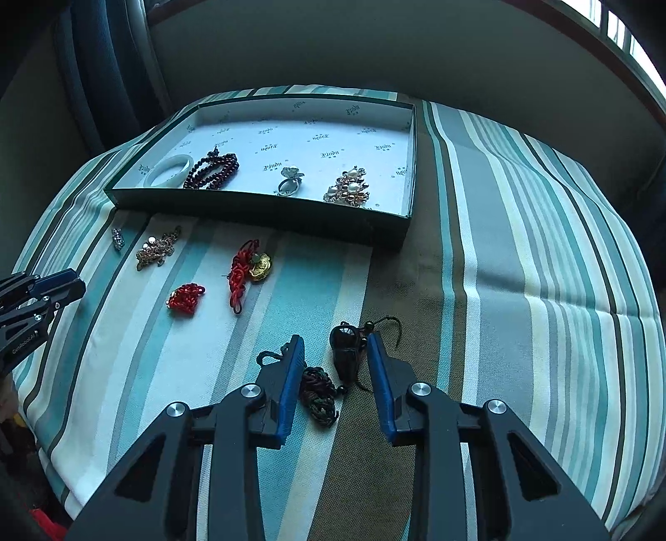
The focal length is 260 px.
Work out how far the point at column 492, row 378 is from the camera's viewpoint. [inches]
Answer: 5.0 inches.
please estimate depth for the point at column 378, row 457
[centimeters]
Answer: 11.0 centimeters.
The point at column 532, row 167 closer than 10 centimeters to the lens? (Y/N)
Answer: N.
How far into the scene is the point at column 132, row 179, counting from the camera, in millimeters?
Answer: 230 millimeters.
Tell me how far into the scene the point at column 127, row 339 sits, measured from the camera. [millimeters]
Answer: 142 millimeters.
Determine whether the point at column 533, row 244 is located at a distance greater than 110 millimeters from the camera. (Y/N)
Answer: Y.
